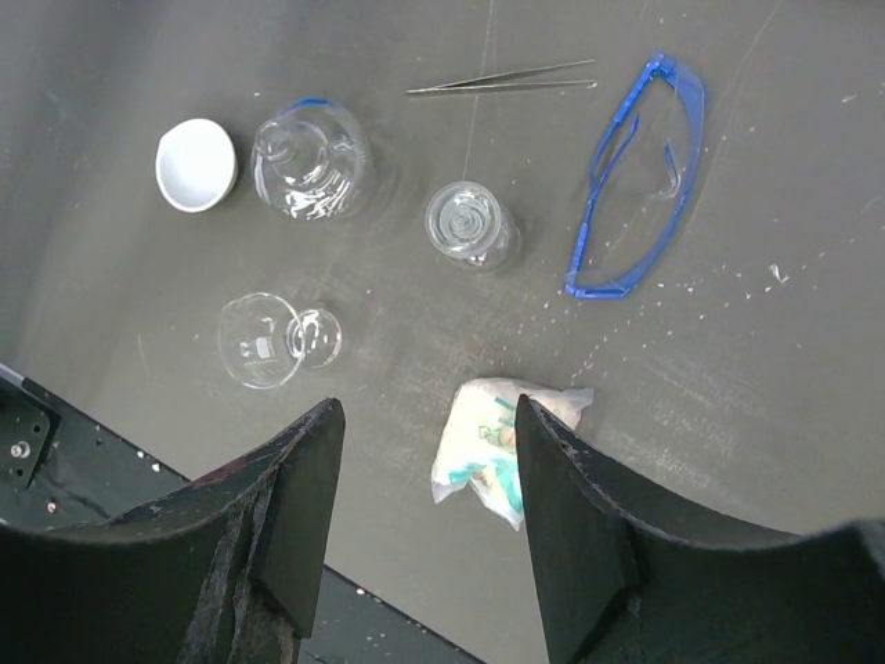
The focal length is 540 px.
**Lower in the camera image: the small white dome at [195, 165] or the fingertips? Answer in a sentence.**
In the camera image, the fingertips appear lower than the small white dome at [195, 165].

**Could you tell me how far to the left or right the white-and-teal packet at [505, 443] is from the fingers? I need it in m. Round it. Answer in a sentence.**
The left-right offset of the white-and-teal packet at [505, 443] with respect to the end effector is 0.04 m to the right.

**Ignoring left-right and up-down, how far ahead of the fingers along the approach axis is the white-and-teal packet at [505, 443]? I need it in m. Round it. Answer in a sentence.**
To be level with the white-and-teal packet at [505, 443], the gripper must still advance 0.08 m.

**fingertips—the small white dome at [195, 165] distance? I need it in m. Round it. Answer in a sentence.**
Right now, the small white dome at [195, 165] is 0.33 m from the gripper tips.

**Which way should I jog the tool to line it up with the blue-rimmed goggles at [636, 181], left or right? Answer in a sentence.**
Relative to the gripper, the blue-rimmed goggles at [636, 181] are on the right.

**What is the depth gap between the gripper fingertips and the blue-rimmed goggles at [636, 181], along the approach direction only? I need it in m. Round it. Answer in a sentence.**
The along-axis distance from the fingertips to the blue-rimmed goggles at [636, 181] works out to 0.21 m.

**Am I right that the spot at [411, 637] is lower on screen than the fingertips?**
Yes.

